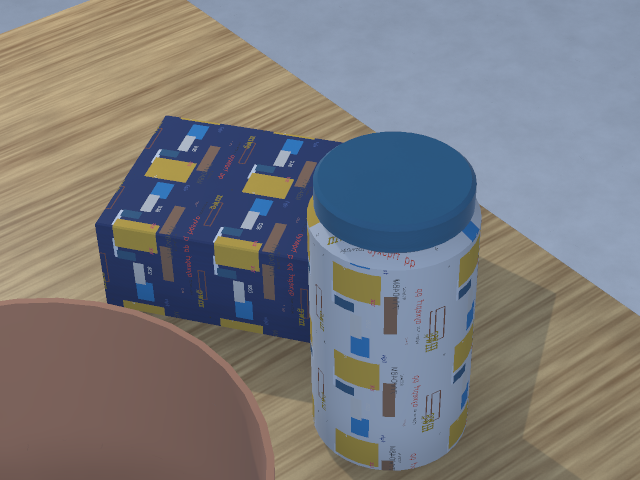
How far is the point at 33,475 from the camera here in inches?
25.24

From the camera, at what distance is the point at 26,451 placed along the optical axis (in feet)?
2.070

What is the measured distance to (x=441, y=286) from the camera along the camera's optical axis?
58.1 cm

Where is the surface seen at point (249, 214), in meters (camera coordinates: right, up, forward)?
(-0.036, 0.013, 0.714)

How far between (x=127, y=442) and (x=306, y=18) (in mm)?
1818

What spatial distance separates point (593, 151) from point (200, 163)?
140.6 cm

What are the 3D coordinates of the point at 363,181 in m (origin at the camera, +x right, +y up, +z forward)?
(0.018, 0.024, 0.582)

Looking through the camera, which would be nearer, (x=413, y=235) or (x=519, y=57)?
(x=413, y=235)

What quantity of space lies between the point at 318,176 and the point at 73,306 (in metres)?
0.116

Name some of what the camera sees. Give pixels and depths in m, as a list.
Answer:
- jar [392,298]: 0.579 m

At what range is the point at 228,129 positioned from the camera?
2.535ft

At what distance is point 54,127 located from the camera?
87.7 centimetres

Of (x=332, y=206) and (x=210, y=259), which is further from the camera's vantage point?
(x=210, y=259)

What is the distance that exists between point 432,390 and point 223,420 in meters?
0.103

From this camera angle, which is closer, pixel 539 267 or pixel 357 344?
pixel 357 344

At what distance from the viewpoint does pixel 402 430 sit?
0.630m

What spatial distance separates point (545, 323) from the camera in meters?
0.731

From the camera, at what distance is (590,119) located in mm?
2134
